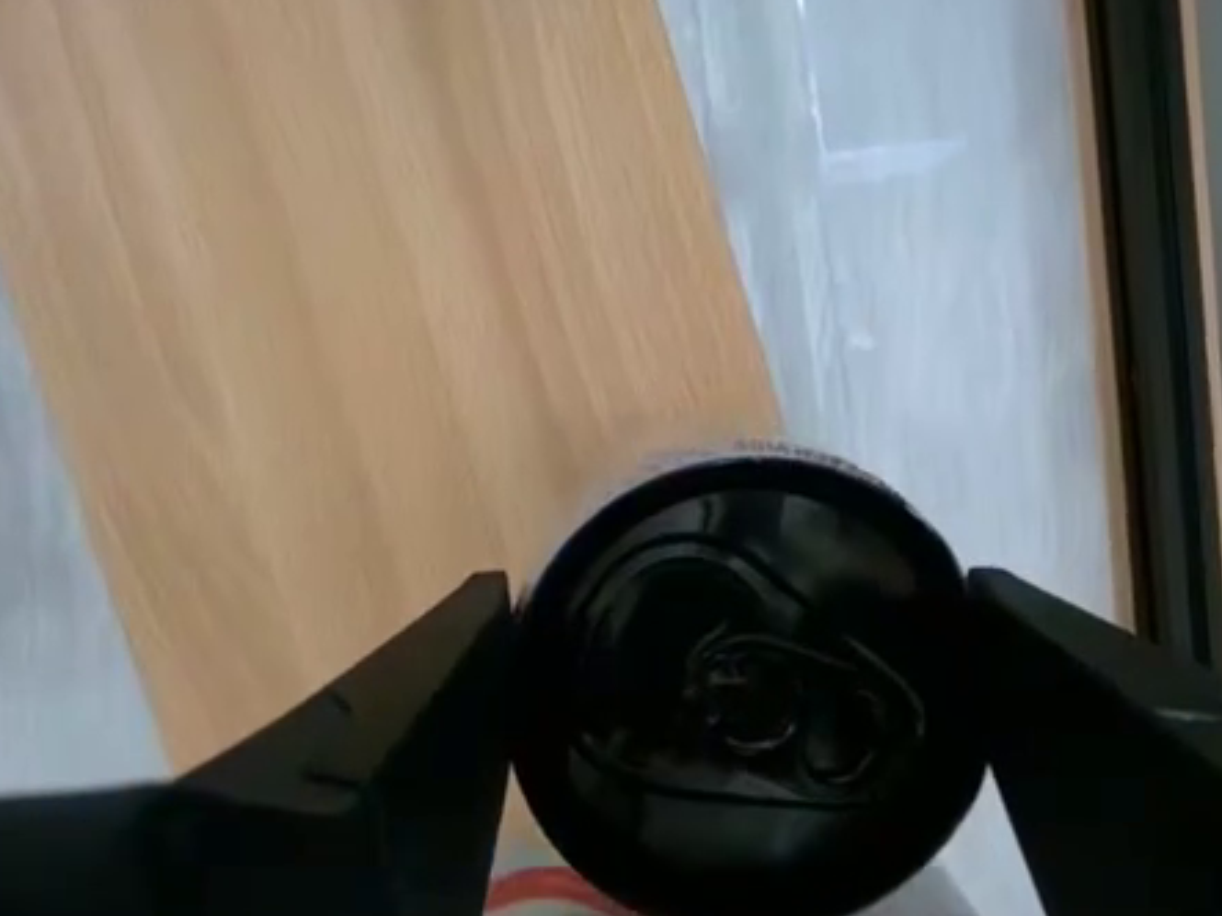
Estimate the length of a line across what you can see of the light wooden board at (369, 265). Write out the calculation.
Actual size ≈ 19.1 cm
Edges: (40, 379), (697, 152)
Apparent size = √((697 − 40)² + (379 − 152)²) = 695 px
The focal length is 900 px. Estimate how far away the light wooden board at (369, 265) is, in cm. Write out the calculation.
Distance from the camera = focal length × actual size / apparent size = 900 × 19.1 / 695 = 24.7 cm
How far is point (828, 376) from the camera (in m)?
0.292
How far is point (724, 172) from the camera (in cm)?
28.7
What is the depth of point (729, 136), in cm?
28.7
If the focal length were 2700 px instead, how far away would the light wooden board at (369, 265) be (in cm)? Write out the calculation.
Distance from the camera = focal length × actual size / apparent size = 2700 × 19.1 / 695 = 74.2 cm
